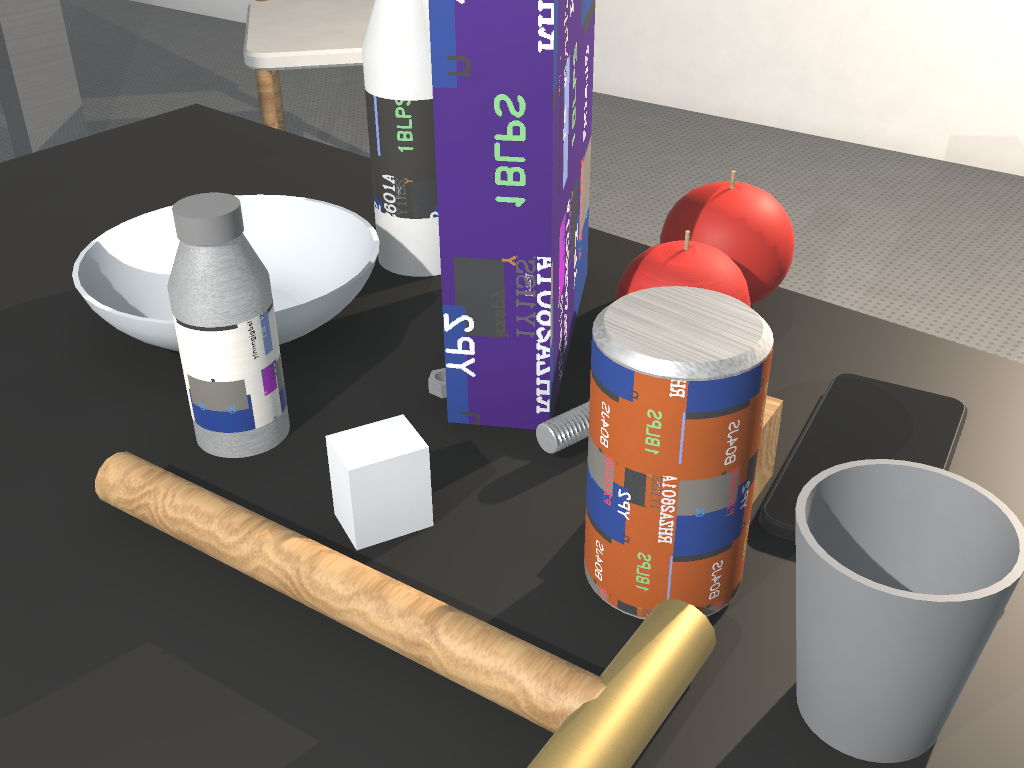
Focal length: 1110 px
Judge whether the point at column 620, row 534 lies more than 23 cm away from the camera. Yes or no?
yes

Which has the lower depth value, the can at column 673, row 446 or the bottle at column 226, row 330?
can

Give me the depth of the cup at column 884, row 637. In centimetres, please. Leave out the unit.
34.9

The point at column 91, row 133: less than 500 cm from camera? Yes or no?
yes

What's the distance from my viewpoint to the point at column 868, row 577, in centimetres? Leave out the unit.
41.3

